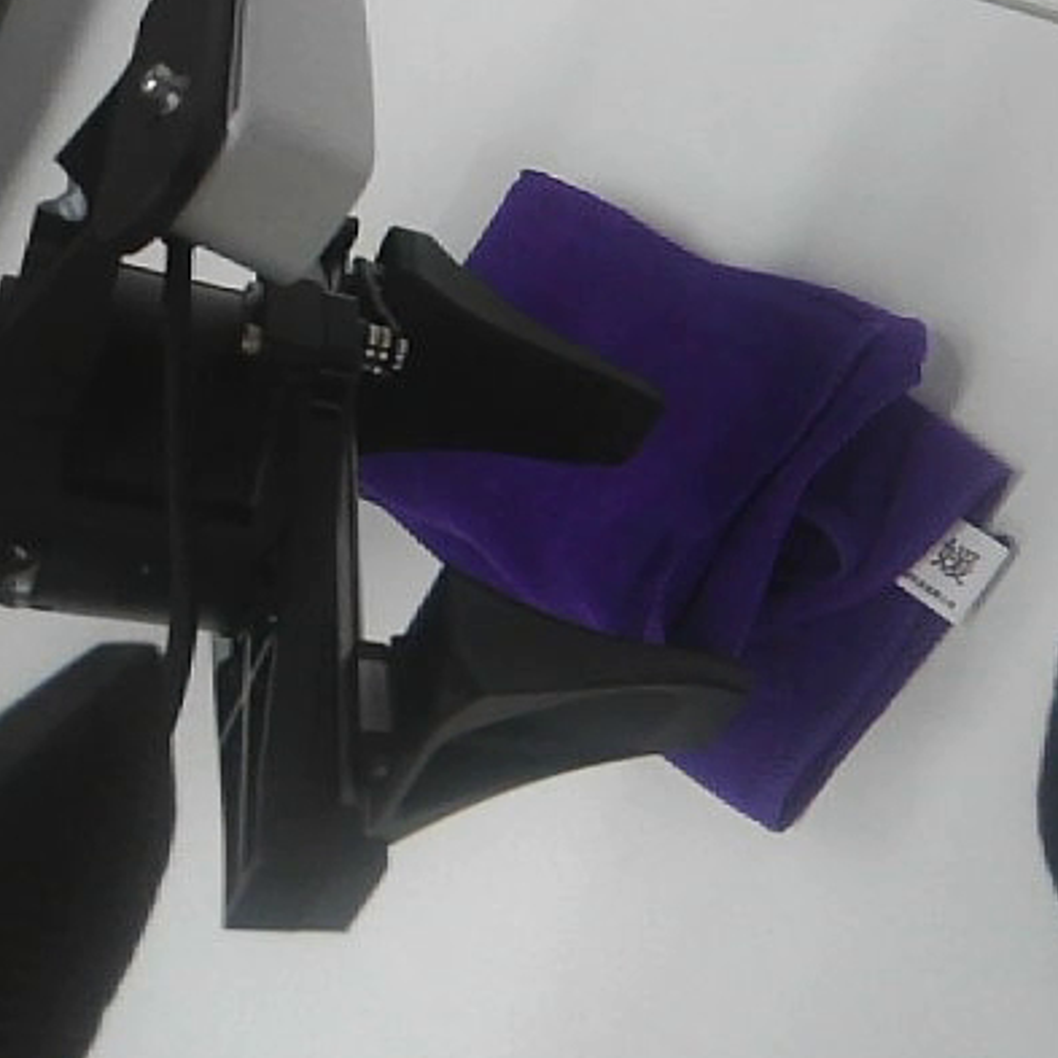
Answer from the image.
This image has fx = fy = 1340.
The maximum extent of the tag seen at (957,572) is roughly 1 inch.
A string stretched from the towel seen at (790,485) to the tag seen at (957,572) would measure 2 inches.
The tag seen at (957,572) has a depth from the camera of 14 inches.
